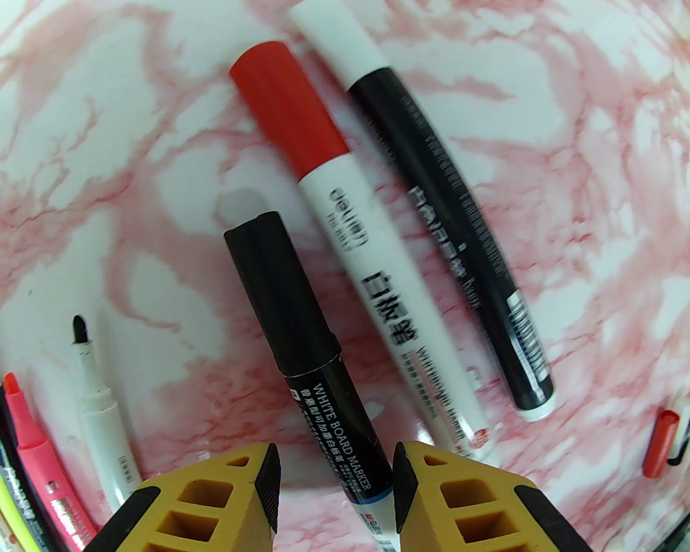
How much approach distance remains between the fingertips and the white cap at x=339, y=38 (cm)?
4.1 cm forward.
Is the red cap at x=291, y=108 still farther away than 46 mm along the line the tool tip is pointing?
no
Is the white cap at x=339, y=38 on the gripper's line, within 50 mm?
no
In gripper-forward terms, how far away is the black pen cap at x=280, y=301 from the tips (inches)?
Roughly 0.4 in.
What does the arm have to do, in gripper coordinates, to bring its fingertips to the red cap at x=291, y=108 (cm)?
0.4 cm left / 8.2 cm up / 3.0 cm forward.
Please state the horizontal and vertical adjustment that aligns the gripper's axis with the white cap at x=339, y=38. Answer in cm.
0.8 cm right / 10.2 cm up.
